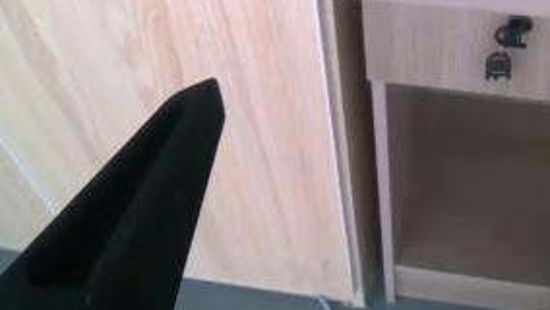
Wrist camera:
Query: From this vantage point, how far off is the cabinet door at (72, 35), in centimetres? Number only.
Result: 73.4
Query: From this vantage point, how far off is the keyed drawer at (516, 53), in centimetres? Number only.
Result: 56.9
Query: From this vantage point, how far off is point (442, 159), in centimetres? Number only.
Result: 112.8
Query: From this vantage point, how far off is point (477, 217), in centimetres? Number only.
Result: 104.7
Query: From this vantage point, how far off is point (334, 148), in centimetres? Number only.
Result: 75.4
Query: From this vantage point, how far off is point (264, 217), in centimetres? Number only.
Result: 93.2
